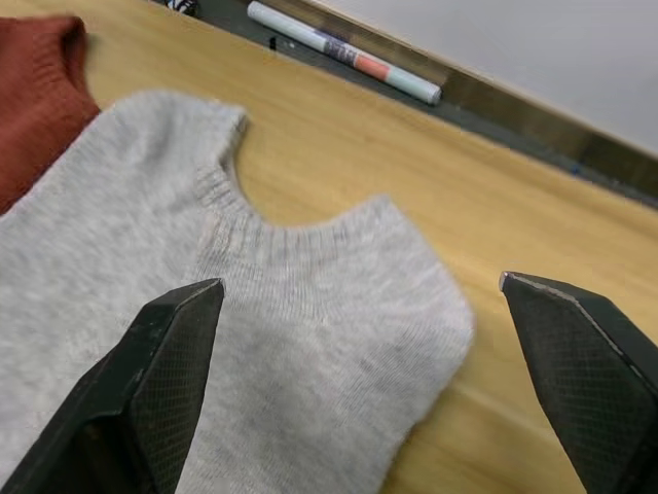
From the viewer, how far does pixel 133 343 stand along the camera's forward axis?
6.8 centimetres

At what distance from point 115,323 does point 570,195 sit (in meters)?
0.18

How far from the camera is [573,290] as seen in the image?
0.260 feet

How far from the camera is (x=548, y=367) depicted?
0.08m

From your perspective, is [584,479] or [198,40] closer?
[584,479]

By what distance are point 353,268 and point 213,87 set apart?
0.11 meters

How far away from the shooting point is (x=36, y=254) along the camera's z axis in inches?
5.75

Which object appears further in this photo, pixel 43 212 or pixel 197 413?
pixel 43 212

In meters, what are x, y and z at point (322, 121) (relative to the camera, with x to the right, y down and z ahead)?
(-0.003, -0.054, 0.180)

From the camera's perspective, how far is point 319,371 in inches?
5.00

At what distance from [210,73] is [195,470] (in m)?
0.17

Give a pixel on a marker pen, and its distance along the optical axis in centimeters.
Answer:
(344,53), 101.7 centimeters

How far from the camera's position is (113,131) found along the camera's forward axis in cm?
17.2

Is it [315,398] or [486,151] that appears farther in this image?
[486,151]

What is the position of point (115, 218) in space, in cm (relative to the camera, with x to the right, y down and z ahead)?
(-8.2, -0.9, 15.3)

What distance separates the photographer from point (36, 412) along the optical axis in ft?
0.40

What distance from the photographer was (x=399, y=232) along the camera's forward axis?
0.15 meters

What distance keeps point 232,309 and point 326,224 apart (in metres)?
0.05
